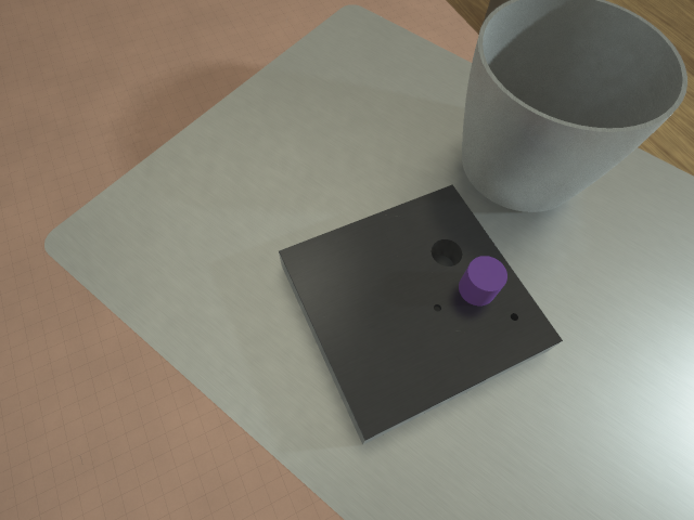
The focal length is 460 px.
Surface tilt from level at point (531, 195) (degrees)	78
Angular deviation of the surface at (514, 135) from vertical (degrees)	5
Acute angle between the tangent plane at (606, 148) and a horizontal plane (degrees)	86
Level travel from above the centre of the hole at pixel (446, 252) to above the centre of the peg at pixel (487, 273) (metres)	0.037
